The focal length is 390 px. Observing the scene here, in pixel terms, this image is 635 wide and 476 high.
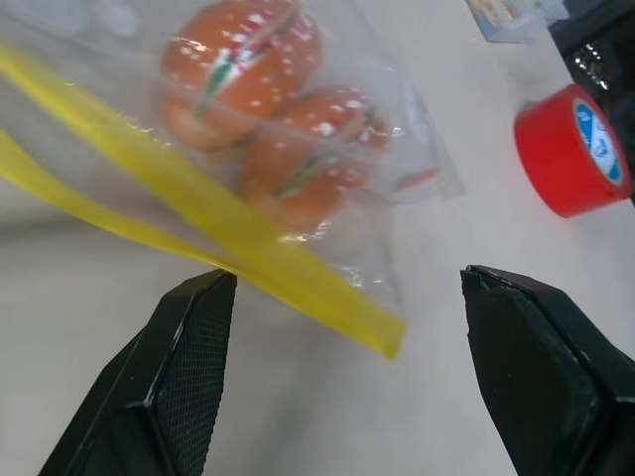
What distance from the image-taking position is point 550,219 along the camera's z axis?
33.8 centimetres

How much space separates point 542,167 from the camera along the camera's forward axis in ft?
1.07

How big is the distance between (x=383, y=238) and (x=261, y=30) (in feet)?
0.35

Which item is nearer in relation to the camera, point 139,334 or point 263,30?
point 139,334

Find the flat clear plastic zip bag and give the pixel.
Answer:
(299,169)

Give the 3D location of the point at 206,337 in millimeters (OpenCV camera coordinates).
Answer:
(-21, 20, 77)

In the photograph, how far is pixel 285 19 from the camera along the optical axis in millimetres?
140

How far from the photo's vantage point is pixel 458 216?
9.69 inches

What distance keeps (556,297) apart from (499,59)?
0.40 metres

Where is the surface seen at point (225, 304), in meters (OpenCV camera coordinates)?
(-0.020, 0.015, 0.091)

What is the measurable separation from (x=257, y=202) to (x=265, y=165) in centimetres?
1.4

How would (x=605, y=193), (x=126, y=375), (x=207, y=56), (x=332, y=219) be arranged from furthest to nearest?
1. (x=605, y=193)
2. (x=332, y=219)
3. (x=207, y=56)
4. (x=126, y=375)

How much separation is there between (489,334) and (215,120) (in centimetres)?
10.4

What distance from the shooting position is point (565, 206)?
0.34m

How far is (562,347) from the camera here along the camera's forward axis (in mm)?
62

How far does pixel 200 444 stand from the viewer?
0.235ft

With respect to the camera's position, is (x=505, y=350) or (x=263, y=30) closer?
(x=505, y=350)

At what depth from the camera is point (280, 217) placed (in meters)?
0.14
